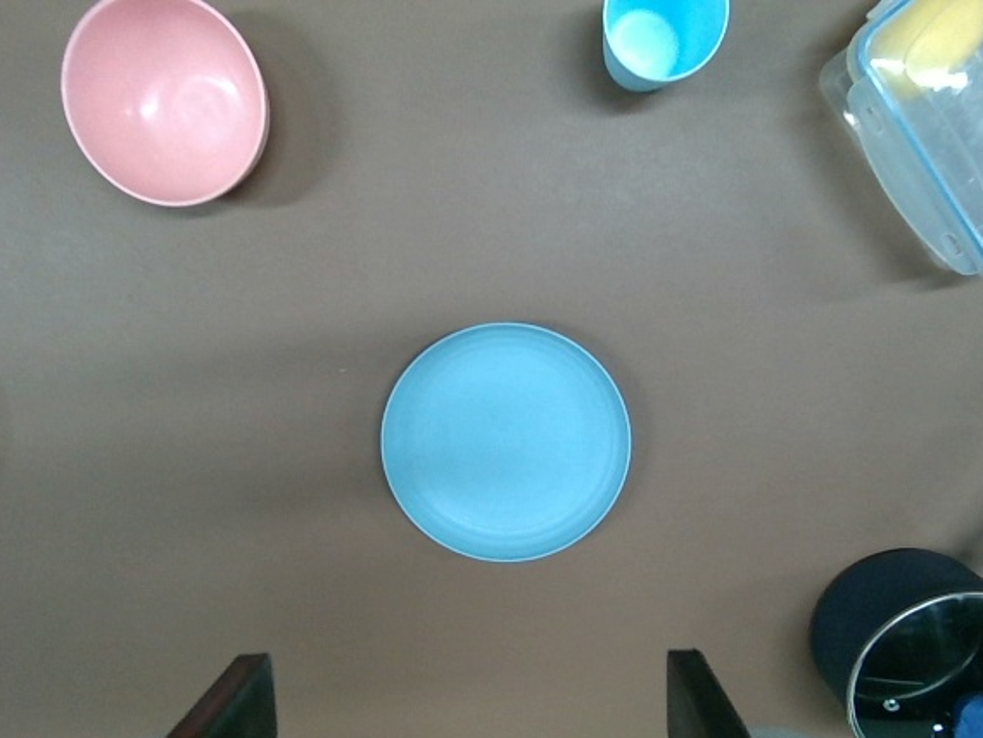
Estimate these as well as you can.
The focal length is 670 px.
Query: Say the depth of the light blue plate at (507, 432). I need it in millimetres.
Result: 548 mm
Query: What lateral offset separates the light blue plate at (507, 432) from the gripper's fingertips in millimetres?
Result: 6 mm to the right
